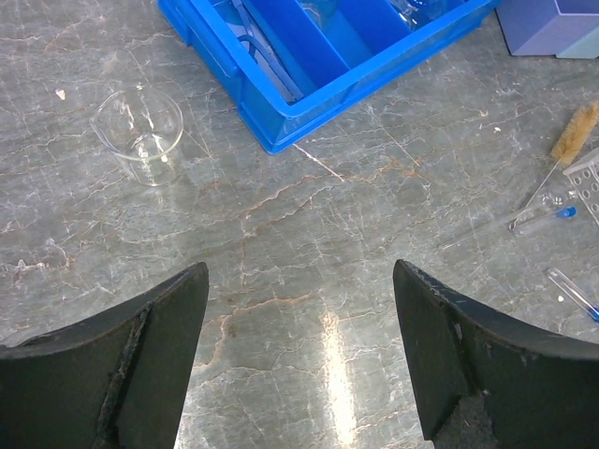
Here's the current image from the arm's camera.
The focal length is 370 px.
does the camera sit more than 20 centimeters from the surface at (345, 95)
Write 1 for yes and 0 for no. 1
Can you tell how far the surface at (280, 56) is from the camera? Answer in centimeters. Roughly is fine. Roughly 37 centimeters.
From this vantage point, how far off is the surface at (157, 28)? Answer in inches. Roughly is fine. Roughly 14 inches.
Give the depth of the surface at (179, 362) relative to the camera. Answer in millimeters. Roughly 115 millimeters.
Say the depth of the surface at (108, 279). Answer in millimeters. Roughly 294 millimeters.
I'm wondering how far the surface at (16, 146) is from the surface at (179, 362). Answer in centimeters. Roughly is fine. Roughly 29 centimeters.
